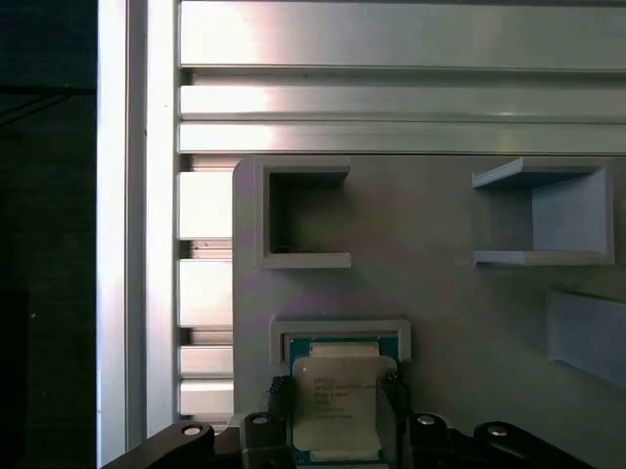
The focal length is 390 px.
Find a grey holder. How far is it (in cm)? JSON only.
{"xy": [568, 217], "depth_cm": 14.9}
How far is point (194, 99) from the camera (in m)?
0.177
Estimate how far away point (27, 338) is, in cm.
98.2
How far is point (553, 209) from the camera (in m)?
0.158
